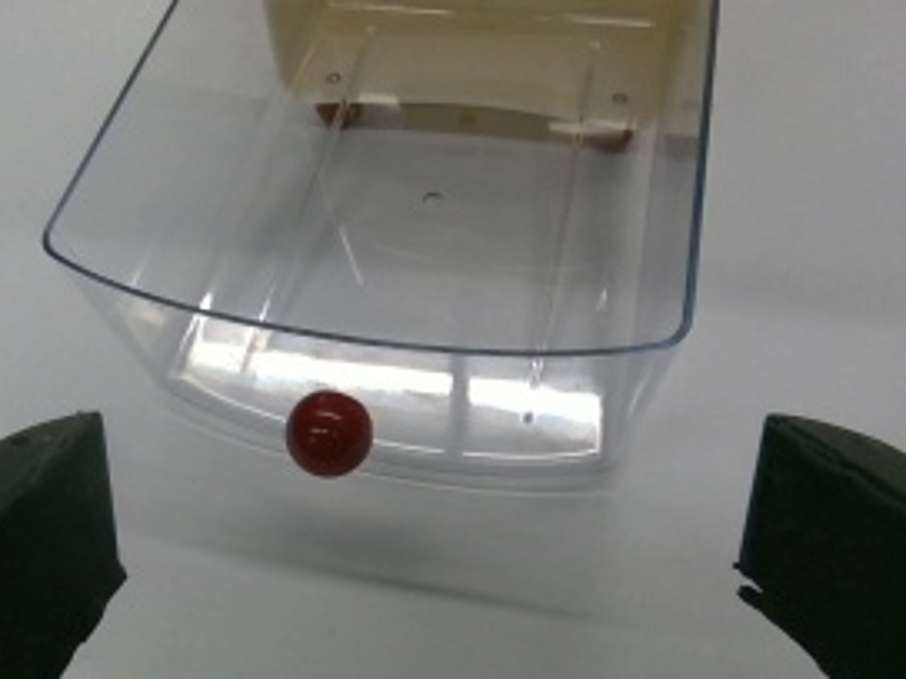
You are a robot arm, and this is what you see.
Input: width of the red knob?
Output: ~0.017 m
